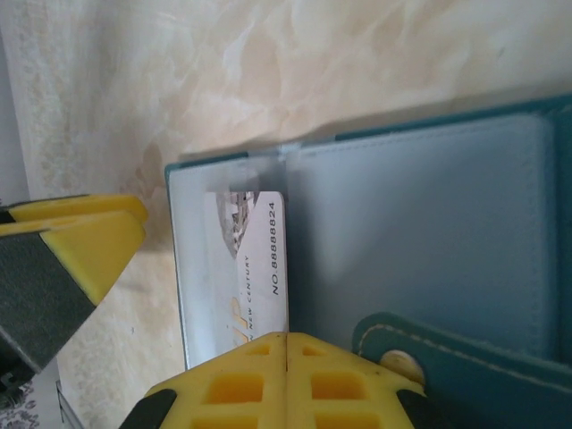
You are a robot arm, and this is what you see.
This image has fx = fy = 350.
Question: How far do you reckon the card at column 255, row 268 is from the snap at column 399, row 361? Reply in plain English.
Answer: The real-world distance between the card at column 255, row 268 and the snap at column 399, row 361 is approximately 4.8 cm.

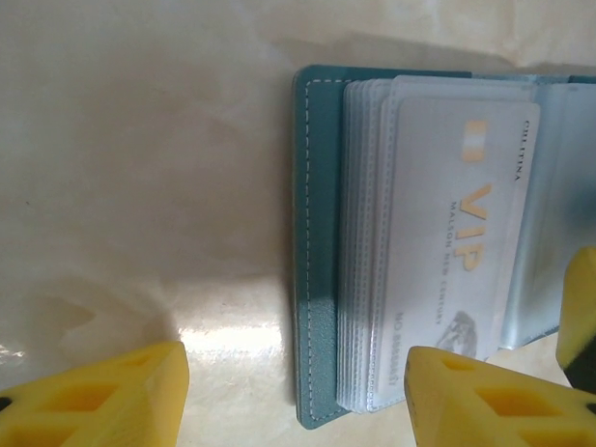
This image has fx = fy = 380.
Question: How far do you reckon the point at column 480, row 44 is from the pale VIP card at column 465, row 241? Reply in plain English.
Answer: The real-world distance between the point at column 480, row 44 and the pale VIP card at column 465, row 241 is approximately 6.0 cm.

